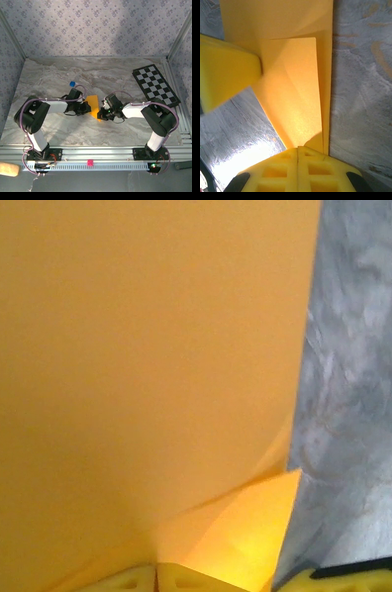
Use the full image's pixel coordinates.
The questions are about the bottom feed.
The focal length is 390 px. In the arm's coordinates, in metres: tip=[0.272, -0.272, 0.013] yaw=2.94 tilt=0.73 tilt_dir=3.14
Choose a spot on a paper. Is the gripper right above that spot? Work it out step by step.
Paper: pixel (72, 398)
Spot straight below the gripper: (150, 583)
Error right in the image ≈ -0.018 m
Error up in the image ≈ 0.048 m
Image right, in the arm's axes = (cos(yaw), sin(yaw)) = (cos(2.94), sin(2.94)) = (-0.980, 0.200)
Image up, in the arm's axes = (-sin(yaw), cos(yaw)) = (-0.200, -0.980)
Move = error right · image right + error up · image up = -0.018 · (-0.980, 0.200) + 0.048 · (-0.200, -0.980) = (0.008, -0.051) m
New position = tip + move = (0.272, -0.272) + (0.008, -0.051) = (0.280, -0.323) m
Length of the move = √(0.008² + (-0.051)²) = 0.052 m
Lined up (within 0.02 m)? 0.052 ≥ 0.02, so no
